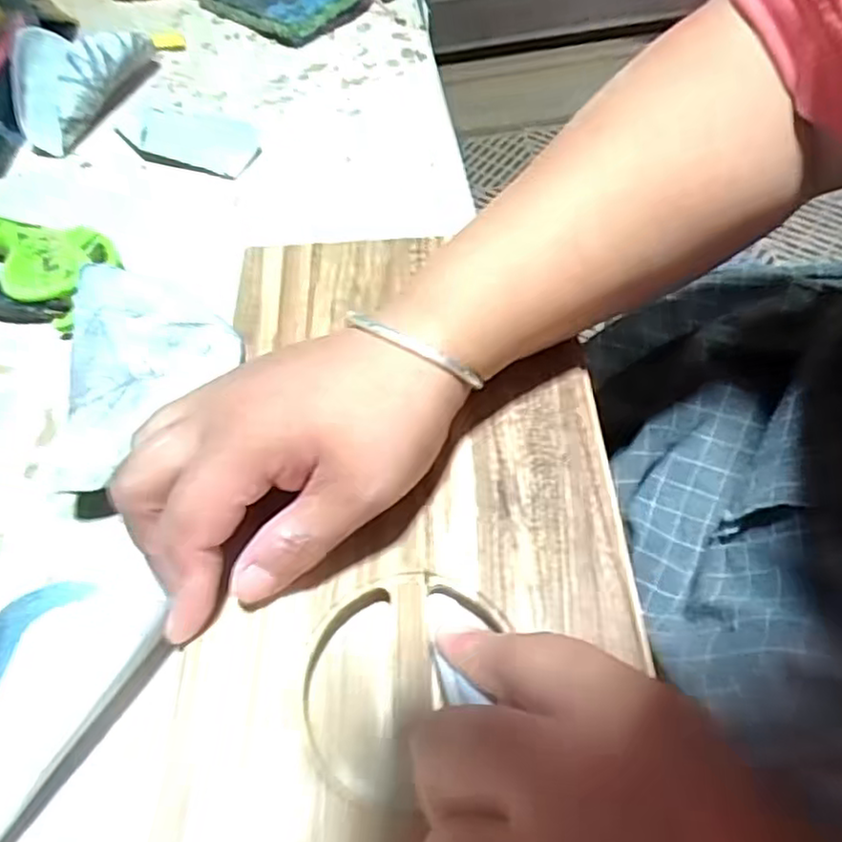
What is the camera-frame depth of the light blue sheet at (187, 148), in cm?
42.0
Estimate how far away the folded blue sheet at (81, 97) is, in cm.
44.2
